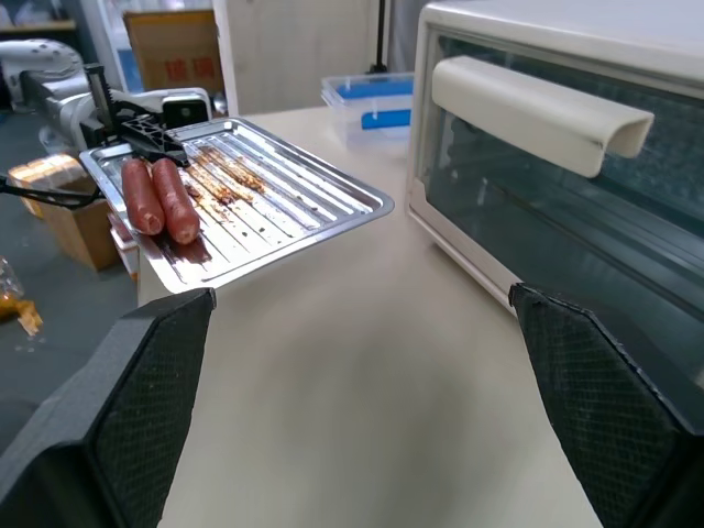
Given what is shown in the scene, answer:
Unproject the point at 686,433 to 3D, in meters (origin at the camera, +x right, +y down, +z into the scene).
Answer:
(0.043, 0.022, 0.054)

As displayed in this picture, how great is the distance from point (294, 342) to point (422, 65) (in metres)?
0.23

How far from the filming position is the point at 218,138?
1.211 feet

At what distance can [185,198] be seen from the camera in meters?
0.26

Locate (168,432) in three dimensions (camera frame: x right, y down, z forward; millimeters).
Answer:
(-30, 29, 74)

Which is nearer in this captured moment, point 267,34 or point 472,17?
point 472,17

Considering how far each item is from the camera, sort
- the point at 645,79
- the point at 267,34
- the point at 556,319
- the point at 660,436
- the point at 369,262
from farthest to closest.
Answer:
the point at 267,34 > the point at 369,262 > the point at 645,79 > the point at 556,319 > the point at 660,436

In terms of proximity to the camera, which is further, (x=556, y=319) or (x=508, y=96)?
(x=508, y=96)

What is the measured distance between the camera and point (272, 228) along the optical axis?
265 millimetres

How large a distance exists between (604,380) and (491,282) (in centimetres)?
28.4

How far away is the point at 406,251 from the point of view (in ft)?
1.40

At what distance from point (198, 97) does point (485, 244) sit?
11.06 inches

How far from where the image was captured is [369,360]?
0.31 metres

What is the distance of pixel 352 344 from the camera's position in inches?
12.57

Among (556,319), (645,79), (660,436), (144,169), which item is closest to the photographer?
(660,436)

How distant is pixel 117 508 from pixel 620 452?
0.07 metres

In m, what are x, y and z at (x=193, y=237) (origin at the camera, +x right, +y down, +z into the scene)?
(-0.088, -0.015, 0.248)

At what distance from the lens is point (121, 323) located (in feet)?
0.25

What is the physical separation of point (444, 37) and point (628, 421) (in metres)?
0.31

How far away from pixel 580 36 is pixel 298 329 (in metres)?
0.26

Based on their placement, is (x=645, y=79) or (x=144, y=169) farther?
(x=144, y=169)

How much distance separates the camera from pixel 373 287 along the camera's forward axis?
0.38 m

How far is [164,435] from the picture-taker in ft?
0.24
